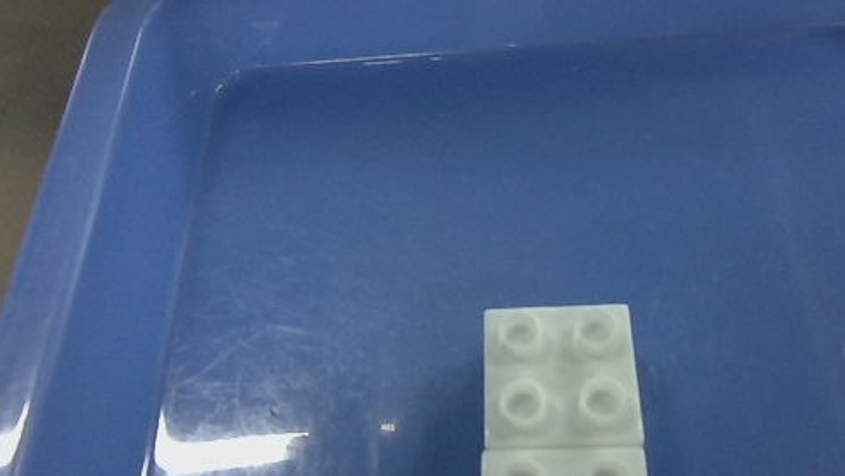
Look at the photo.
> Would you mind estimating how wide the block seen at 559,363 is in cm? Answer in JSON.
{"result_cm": 3.1}
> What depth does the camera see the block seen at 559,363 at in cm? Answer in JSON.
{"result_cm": 17.0}
